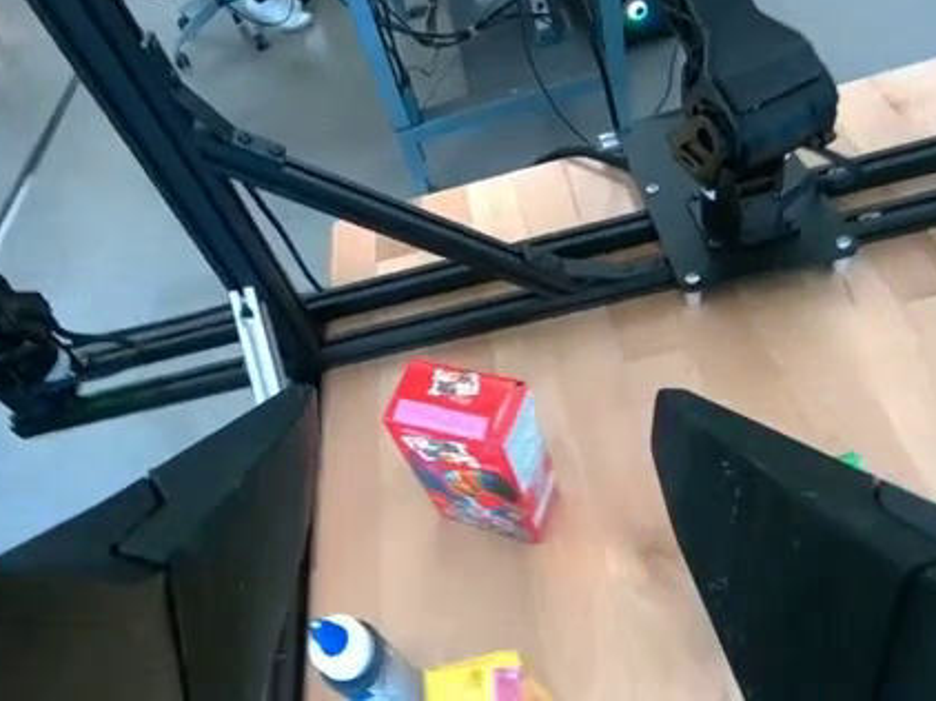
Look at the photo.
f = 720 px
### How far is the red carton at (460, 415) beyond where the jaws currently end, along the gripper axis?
About 24.0 centimeters, forward only.

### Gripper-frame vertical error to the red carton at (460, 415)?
The gripper should go 13.7 centimeters down.

